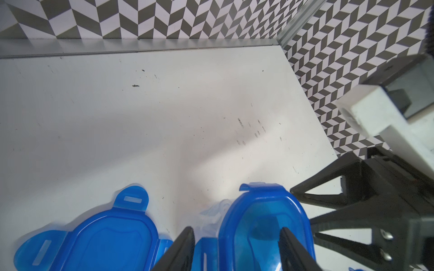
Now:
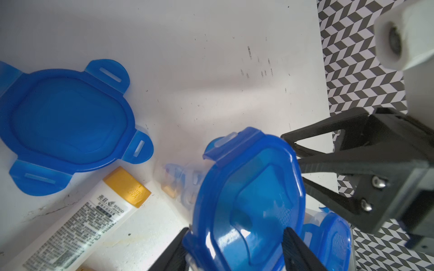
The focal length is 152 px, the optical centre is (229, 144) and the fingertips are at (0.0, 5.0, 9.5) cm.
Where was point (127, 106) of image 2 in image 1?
[149, 222]
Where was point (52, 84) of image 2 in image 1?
[89, 230]
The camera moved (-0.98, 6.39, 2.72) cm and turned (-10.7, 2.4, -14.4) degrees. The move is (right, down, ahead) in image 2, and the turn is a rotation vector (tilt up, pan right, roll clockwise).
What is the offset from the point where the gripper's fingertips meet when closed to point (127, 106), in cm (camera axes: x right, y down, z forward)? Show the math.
Same point in image 1: (149, 222)
Lens distortion: small, but non-square pixels can throw off triangulation
Depth by eye ≈ 16.3 cm
Right of the camera ≈ -11.1 cm
Down from the camera ≈ -3.8 cm
Offset = (right, down, depth) − fingertips = (-11.1, -3.8, 16.3) − (0.0, 5.0, 9.5) = (-11.1, -8.8, 6.8) cm
Between the fingers? no
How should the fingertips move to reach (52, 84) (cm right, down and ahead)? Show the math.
Same point in image 1: (89, 230)
Lens distortion: small, but non-square pixels can throw off triangulation
Depth by eye ≈ 13.3 cm
Right of the camera ≈ -15.5 cm
Down from the camera ≈ -5.0 cm
Offset = (right, down, depth) − fingertips = (-15.5, -5.0, 13.3) − (0.0, 5.0, 9.5) = (-15.5, -10.0, 3.8) cm
Between the fingers? no
